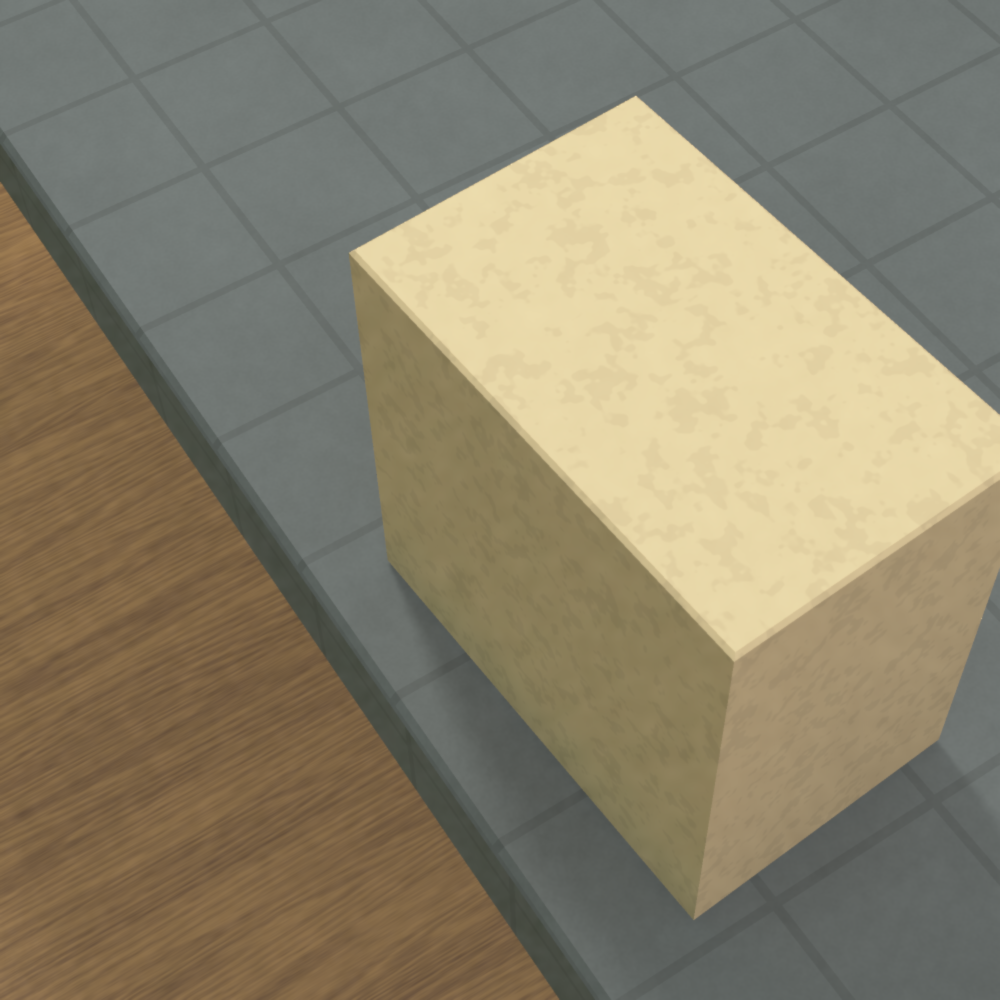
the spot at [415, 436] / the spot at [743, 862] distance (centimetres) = 9.7
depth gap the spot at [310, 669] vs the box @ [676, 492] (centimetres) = 105.0
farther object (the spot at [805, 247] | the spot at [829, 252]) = spot at [829, 252]
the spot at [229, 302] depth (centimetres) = 44.1
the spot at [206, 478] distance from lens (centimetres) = 44.3
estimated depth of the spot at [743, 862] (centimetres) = 34.5
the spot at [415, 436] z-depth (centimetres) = 34.1
